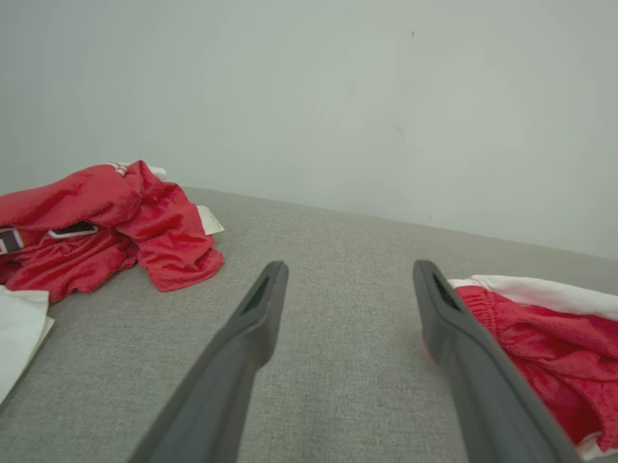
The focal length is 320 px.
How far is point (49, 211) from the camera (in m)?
0.20
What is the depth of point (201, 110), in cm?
59.4
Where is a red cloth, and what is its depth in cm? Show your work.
Pixel: (126, 216)
Edges: (68, 177), (79, 290)
Size in pixels = sqrt((79 - 68)^2 + (290 - 177)^2) = 114 px
Real size ≈ 7.8 cm
Distance from the camera = focal length * real size / size in pixels = 320 * 7.8 / 114 = 21.9 cm
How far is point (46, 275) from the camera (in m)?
0.21
